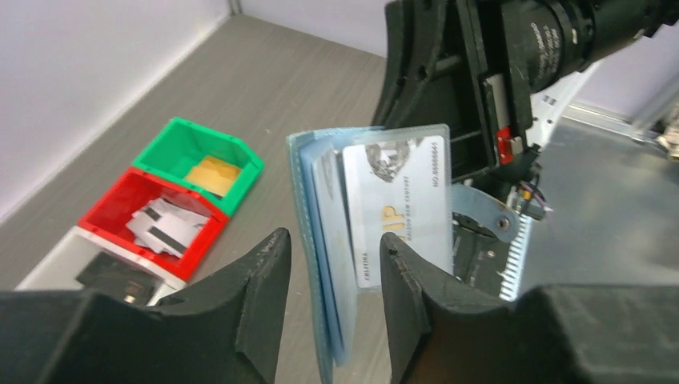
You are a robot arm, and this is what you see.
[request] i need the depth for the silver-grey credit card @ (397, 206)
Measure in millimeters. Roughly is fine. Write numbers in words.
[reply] One hundred eighty-two millimetres.
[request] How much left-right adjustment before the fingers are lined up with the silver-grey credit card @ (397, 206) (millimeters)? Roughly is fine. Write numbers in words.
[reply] Right thirty-three millimetres.
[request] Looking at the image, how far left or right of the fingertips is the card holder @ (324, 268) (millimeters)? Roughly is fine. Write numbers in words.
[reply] Left four millimetres.
